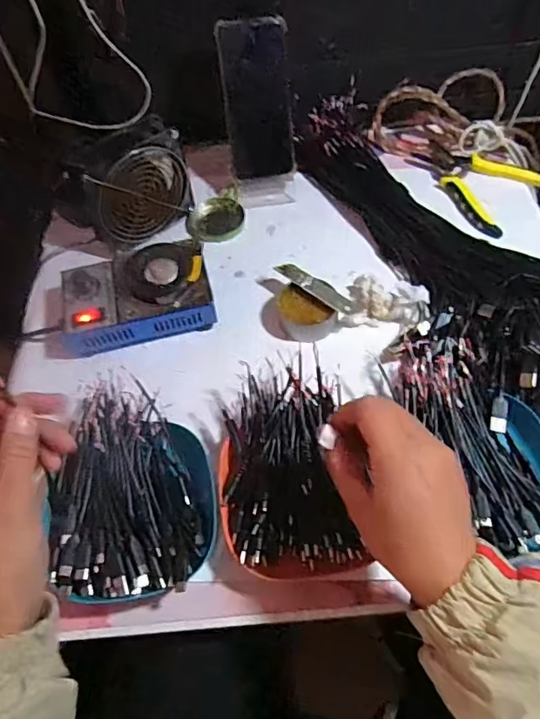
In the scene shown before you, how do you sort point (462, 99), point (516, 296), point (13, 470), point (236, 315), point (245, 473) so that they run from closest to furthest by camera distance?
1. point (13, 470)
2. point (245, 473)
3. point (516, 296)
4. point (236, 315)
5. point (462, 99)

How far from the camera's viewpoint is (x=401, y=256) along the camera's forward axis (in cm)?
56.2

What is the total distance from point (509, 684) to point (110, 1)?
0.682 meters

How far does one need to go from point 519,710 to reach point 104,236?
562mm

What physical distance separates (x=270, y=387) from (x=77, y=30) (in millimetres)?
502

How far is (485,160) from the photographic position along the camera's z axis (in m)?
0.634

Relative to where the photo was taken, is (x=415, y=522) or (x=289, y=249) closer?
(x=415, y=522)

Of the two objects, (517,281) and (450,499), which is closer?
(450,499)

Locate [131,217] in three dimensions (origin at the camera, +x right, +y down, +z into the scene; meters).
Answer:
(-0.156, -0.160, 0.570)

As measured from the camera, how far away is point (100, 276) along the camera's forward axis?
52.5 centimetres

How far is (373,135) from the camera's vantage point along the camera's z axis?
0.667 metres

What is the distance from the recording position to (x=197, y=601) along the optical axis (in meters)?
0.405

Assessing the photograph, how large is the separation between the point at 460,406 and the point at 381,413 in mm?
158

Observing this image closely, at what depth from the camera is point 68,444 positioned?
322 millimetres

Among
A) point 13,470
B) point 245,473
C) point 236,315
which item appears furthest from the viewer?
point 236,315

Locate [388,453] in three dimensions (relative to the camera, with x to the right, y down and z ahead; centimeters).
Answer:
(6.9, 5.5, 29.7)

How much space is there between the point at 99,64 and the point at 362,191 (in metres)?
0.366

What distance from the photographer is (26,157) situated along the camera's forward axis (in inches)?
27.27

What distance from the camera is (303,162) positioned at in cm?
63.7

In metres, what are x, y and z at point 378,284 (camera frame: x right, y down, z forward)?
(0.116, -0.080, 0.542)

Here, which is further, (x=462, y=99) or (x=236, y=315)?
(x=462, y=99)

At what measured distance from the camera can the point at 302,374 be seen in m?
0.451

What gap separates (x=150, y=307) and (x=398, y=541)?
32.4cm
